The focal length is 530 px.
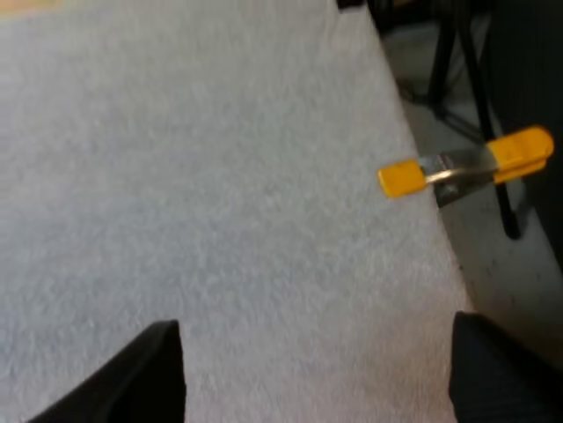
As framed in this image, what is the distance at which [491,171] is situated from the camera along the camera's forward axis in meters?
0.461

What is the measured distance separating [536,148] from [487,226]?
82.3cm

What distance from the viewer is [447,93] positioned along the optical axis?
1.376 metres

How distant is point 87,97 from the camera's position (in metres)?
0.492

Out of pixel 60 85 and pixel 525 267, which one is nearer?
pixel 60 85

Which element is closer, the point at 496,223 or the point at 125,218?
the point at 125,218

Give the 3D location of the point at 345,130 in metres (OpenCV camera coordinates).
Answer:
(0.050, -0.077, 0.466)

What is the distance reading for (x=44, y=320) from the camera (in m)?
0.410

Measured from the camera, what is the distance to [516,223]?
4.050 ft

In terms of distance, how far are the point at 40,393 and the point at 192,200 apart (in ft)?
0.593

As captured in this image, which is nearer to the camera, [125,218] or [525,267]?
[125,218]

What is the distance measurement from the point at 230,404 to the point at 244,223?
13.9 centimetres

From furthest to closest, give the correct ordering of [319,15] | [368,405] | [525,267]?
[525,267]
[319,15]
[368,405]

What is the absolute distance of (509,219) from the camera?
4.010 ft

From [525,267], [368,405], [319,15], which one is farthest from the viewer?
[525,267]

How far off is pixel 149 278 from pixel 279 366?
122 mm

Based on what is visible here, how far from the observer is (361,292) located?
1.337 ft

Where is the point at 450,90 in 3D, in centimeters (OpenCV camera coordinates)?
(41.5, -33.0, 137.5)

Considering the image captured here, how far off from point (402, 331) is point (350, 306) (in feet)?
0.137

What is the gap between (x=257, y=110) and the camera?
0.479 meters

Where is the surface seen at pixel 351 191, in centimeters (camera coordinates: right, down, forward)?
(5.2, -2.3, 44.2)

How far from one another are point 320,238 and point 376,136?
106 millimetres

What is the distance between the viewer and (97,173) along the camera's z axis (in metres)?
0.460
